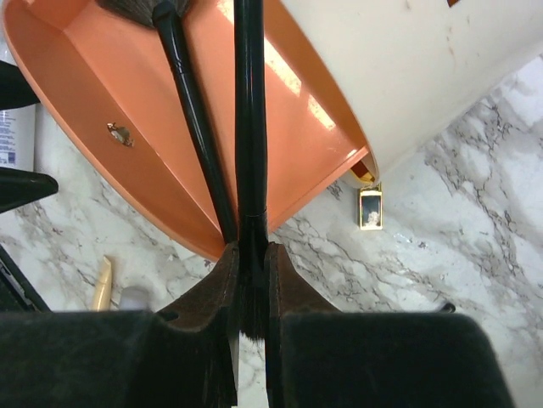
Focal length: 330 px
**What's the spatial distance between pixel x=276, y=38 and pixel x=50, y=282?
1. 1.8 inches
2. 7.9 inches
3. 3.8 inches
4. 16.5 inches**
4. 16.5 inches

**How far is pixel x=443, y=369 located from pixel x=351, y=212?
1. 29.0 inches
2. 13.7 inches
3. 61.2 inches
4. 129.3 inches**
2. 13.7 inches

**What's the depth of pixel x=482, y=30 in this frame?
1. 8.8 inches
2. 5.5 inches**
2. 5.5 inches

